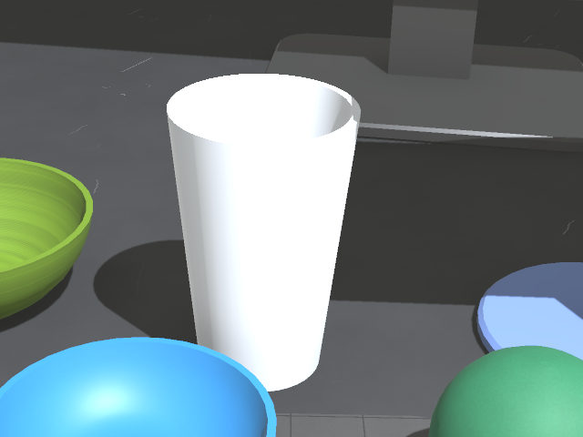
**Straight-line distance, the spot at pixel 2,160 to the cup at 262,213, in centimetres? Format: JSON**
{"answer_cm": 18.6}

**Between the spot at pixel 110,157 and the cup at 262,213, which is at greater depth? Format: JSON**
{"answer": "spot at pixel 110,157"}

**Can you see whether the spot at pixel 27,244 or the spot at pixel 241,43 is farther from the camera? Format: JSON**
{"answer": "spot at pixel 241,43"}

